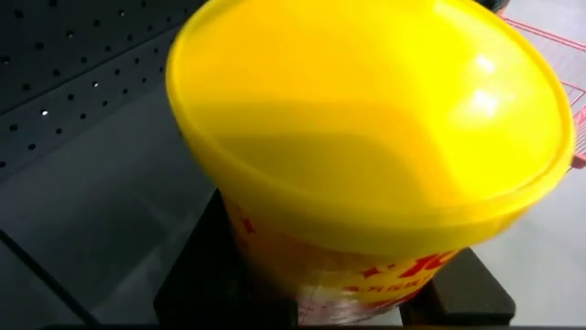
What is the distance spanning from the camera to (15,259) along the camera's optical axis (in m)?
0.23

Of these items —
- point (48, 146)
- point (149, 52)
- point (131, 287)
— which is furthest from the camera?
point (149, 52)

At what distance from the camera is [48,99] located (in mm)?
262

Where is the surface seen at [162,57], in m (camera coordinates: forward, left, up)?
(0.345, 0.151, 0.130)

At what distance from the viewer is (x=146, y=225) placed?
251mm

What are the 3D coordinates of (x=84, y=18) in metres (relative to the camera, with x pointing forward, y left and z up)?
(0.260, 0.182, 0.132)

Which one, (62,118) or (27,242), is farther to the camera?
(62,118)

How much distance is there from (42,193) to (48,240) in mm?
47

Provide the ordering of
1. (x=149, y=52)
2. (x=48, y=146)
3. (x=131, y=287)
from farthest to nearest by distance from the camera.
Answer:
1. (x=149, y=52)
2. (x=48, y=146)
3. (x=131, y=287)

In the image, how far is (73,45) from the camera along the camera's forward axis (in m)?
0.26

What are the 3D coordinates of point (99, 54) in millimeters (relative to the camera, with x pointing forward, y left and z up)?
(283, 184, 110)

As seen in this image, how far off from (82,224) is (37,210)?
0.04 m

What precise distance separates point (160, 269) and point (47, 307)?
0.249ft

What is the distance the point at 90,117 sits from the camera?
0.976ft

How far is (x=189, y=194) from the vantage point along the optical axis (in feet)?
0.89

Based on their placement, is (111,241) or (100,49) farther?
(100,49)

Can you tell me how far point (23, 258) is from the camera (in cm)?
22.7

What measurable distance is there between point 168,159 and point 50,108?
108mm

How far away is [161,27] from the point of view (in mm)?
328

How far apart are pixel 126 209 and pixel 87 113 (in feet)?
0.37

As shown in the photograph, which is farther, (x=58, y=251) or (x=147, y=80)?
(x=147, y=80)

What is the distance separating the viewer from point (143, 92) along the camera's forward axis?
1.106 ft

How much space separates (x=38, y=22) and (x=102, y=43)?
5.1cm
